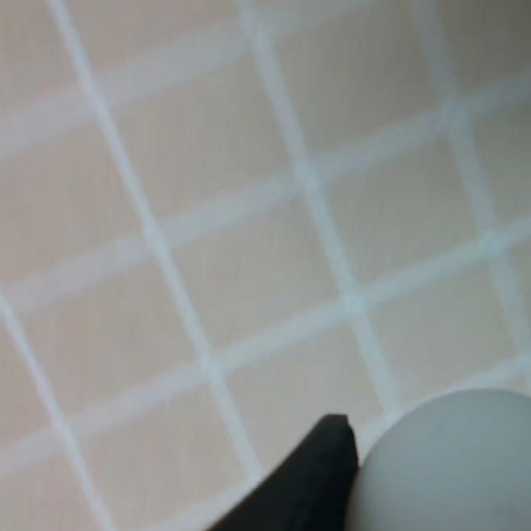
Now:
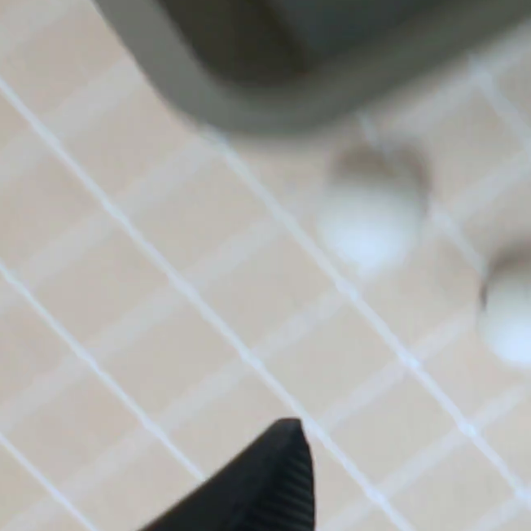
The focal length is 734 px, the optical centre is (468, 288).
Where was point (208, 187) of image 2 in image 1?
[470, 252]
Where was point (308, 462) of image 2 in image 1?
on the gripper
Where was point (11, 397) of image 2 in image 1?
[141, 445]
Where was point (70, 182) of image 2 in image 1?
[308, 198]
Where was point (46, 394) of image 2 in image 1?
[187, 451]
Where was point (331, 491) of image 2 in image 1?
out of view
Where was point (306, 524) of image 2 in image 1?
on the gripper
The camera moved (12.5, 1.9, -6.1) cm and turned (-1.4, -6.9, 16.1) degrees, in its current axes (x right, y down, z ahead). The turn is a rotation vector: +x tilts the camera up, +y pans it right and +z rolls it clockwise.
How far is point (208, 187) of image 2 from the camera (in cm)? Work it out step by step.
Same point in image 1: (470, 252)
Lens distortion: small
With the camera's turn undone = (470, 252) rotated by (1.4, 6.9, -16.1) degrees = (545, 222)
Shift in x = 545 - 208 = 337 px
Pixels from centre = 545 - 468 = 77 px
Depth = (focal length * move right - pixels from centre * move ahead) / shift = (734 * 12.5 - 77 * (-6.1)) / 337 = (9175 - (-469.7)) / 337 = 9644.7 / 337 = 28.6 cm
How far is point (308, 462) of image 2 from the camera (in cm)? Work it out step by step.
Same point in image 1: it moves with the camera, so can't triangulate
Estimated depth ~ 11.3 cm
